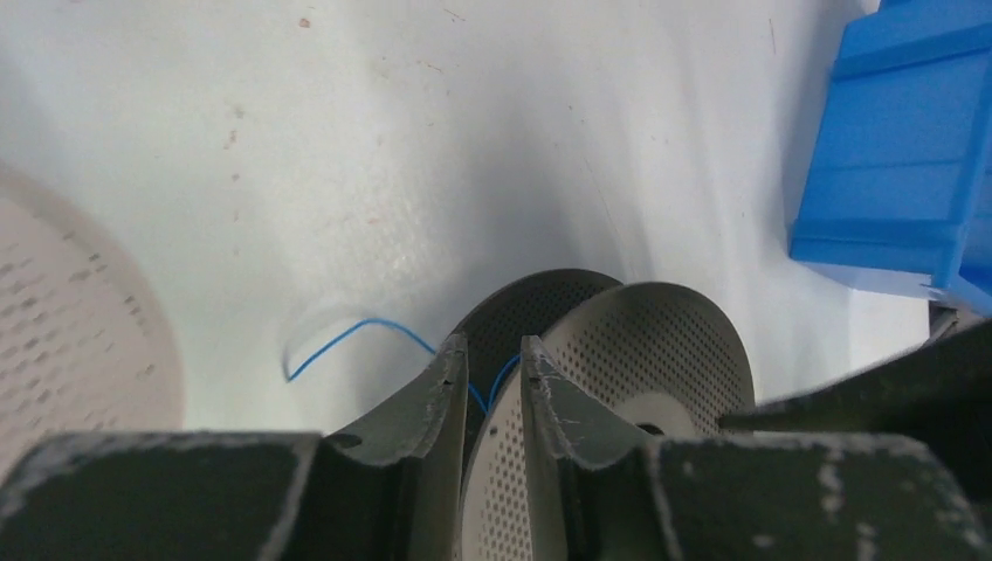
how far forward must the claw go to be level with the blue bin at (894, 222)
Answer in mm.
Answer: 174 millimeters.
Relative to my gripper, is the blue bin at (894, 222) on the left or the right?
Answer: Right.
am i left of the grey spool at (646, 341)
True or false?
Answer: True.
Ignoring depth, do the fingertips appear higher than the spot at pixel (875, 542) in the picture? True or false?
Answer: True.
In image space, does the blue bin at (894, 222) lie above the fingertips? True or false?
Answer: True.
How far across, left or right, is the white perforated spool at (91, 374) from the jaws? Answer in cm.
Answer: 14.8 centimeters to the left.
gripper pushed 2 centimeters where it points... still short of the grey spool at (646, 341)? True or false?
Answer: True.
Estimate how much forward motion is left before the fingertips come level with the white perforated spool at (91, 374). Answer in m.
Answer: 0.010 meters.
